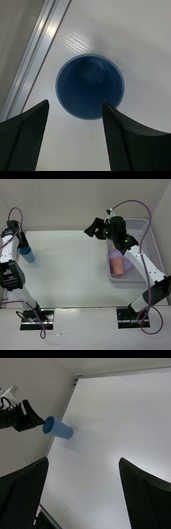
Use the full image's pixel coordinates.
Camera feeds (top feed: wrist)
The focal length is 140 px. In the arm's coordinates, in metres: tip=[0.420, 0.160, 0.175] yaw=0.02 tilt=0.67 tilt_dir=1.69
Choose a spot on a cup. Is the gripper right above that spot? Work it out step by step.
Cup: pixel (89, 85)
Where the gripper would land: (83, 78)
Offset right in the picture ≈ 0.013 m
Offset up in the picture ≈ -0.014 m
Picture right, in the arm's axes = (cos(yaw), sin(yaw)) = (cos(0.02), sin(0.02)) = (1.000, 0.020)
Picture up, in the arm's axes = (-sin(yaw), cos(yaw)) = (-0.020, 1.000)
Move = offset right × picture right + offset up × picture up = 0.013 × (1.000, 0.020) + (-0.014) × (-0.020, 1.000) = (0.013, -0.014) m
Target = tip + move = (0.420, 0.160) + (0.013, -0.014) = (0.433, 0.146) m
Distance to move = √(0.013² + (-0.014)²) = 0.019 m
Lined up (within 0.02 m)? 0.019 < 0.02, so yes
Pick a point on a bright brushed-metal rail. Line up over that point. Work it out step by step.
Bright brushed-metal rail: pixel (37, 46)
Where the gripper would land: (83, 78)
Offset right in the picture ≈ -0.103 m
Offset up in the picture ≈ 0.068 m
Picture right, in the arm's axes = (cos(yaw), sin(yaw)) = (cos(0.02), sin(0.02)) = (1.000, 0.020)
Picture up, in the arm's axes = (-sin(yaw), cos(yaw)) = (-0.020, 1.000)
Move = offset right × picture right + offset up × picture up = -0.103 × (1.000, 0.020) + 0.068 × (-0.020, 1.000) = (-0.104, 0.066) m
Target = tip + move = (0.420, 0.160) + (-0.104, 0.066) = (0.316, 0.226) m
Distance to move = √((-0.104)² + 0.066²) = 0.123 m
Already lined up (within 0.02 m)? 0.123 ≥ 0.02, so no
